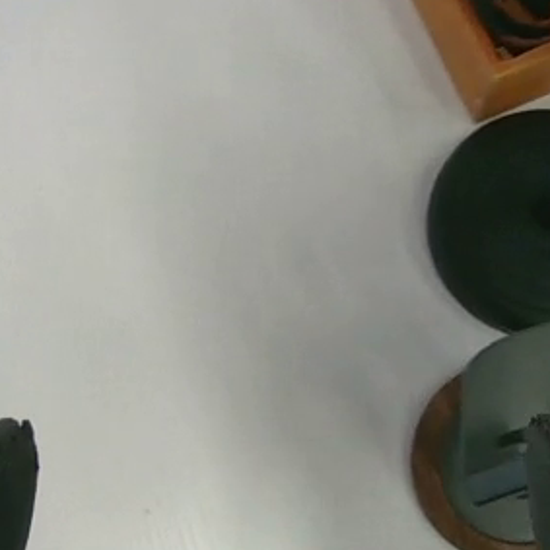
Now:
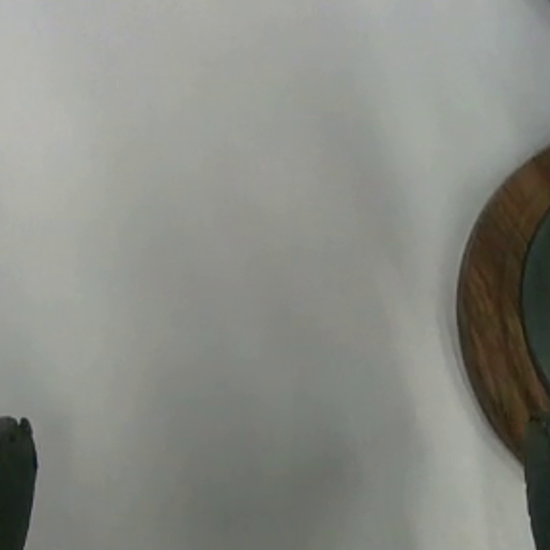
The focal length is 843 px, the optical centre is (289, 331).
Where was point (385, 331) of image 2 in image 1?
[375, 481]
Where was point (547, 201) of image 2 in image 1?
[448, 413]
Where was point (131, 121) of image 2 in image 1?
[244, 387]
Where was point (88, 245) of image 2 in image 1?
[231, 452]
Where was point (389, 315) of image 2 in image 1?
[377, 473]
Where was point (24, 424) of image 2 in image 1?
on the gripper
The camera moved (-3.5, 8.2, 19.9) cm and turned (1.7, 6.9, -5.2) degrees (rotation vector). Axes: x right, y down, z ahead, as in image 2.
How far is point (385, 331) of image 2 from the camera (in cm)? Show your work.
Same point in image 1: (375, 481)
Lens distortion: small
Corrected for the turn = (375, 481) rotated by (-1.7, -6.9, 5.2) degrees = (258, 509)
Disparity in y = 509 - 331 = 178 px
Pixels from centre = 509 - 331 = 178 px
Depth = (focal length * move down - pixels from centre * move ahead) / disparity = (843 * 8.2 - 178 * 19.9) / 178 = (6912.6 - 3542.2) / 178 = 3370.4 / 178 = 18.9 cm
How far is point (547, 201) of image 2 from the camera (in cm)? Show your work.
Same point in image 1: (448, 413)
Lens distortion: small
Corrected for the turn = (448, 413) rotated by (-1.7, -6.9, 5.2) degrees = (336, 446)
Disparity in y = 446 - 201 = 245 px
Pixels from centre = 446 - 331 = 115 px
Depth = (focal length * move down - pixels from centre * move ahead) / disparity = (843 * 8.2 - 115 * 19.9) / 245 = (6912.6 - 2288.5) / 245 = 4624.1 / 245 = 18.9 cm
